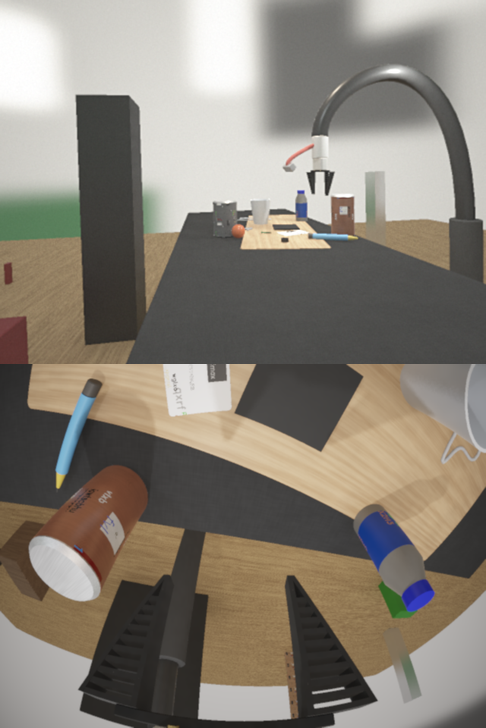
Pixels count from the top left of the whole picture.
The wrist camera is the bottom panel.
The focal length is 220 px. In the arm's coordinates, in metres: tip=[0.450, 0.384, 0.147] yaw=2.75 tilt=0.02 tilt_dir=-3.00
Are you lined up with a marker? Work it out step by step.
Marker: at (76, 427)
Spot straight below the gripper: (232, 491)
Gap right in the picture ≈ -0.144 m
Gap up in the picture ≈ 0.091 m
Picture right, in the arm's axes = (cos(yaw), sin(yaw)) = (cos(2.75), sin(2.75)) = (-0.924, 0.382)
Picture up, in the arm's axes = (-sin(yaw), cos(yaw)) = (-0.382, -0.924)
Move = gap right · picture right + gap up · picture up = -0.144 · (-0.924, 0.382) + 0.091 · (-0.382, -0.924) = (0.098, -0.139) m
Goal = tip + move = (0.450, 0.384) + (0.098, -0.139) = (0.548, 0.245) m
Distance to move = √(0.098² + (-0.139)²) = 0.170 m
Lined up (within 0.02 m)? 0.170 ≥ 0.02, so no
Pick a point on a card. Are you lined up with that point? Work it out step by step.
Card: at (197, 388)
Spot straight below the gripper: (232, 491)
Gap right in the picture ≈ -0.025 m
Gap up in the picture ≈ 0.103 m
Picture right, in the arm's axes = (cos(yaw), sin(yaw)) = (cos(2.75), sin(2.75)) = (-0.924, 0.382)
Picture up, in the arm's axes = (-sin(yaw), cos(yaw)) = (-0.382, -0.924)
Move = gap right · picture right + gap up · picture up = -0.025 · (-0.924, 0.382) + 0.103 · (-0.382, -0.924) = (-0.016, -0.105) m
Goal = tip + move = (0.450, 0.384) + (-0.016, -0.105) = (0.434, 0.279) m
Distance to move = √((-0.016)² + (-0.105)²) = 0.106 m
Lined up (within 0.02 m)? 0.106 ≥ 0.02, so no
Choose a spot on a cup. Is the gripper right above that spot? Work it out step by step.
Cup: at (439, 405)
Spot straight below the gripper: (232, 491)
Gap right in the picture ≈ 0.156 m
Gap up in the picture ≈ 0.117 m
Picture right, in the arm's axes = (cos(yaw), sin(yaw)) = (cos(2.75), sin(2.75)) = (-0.924, 0.382)
Picture up, in the arm's axes = (-sin(yaw), cos(yaw)) = (-0.382, -0.924)
Move = gap right · picture right + gap up · picture up = 0.156 · (-0.924, 0.382) + 0.117 · (-0.382, -0.924) = (-0.189, -0.049) m
Goal = tip + move = (0.450, 0.384) + (-0.189, -0.049) = (0.261, 0.335) m
Distance to move = √((-0.189)² + (-0.049)²) = 0.195 m
Lined up (within 0.02 m)? 0.195 ≥ 0.02, so no
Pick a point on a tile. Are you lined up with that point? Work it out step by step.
Tile: at (299, 398)
Spot straight below the gripper: (232, 491)
Gap right in the picture ≈ 0.058 m
Gap up in the picture ≈ 0.093 m
Picture right, in the arm's axes = (cos(yaw), sin(yaw)) = (cos(2.75), sin(2.75)) = (-0.924, 0.382)
Picture up, in the arm's axes = (-sin(yaw), cos(yaw)) = (-0.382, -0.924)
Move = gap right · picture right + gap up · picture up = 0.058 · (-0.924, 0.382) + 0.093 · (-0.382, -0.924) = (-0.089, -0.064) m
Goal = tip + move = (0.450, 0.384) + (-0.089, -0.064) = (0.361, 0.320) m
Distance to move = √((-0.089)² + (-0.064)²) = 0.110 m
Lined up (within 0.02 m)? 0.110 ≥ 0.02, so no
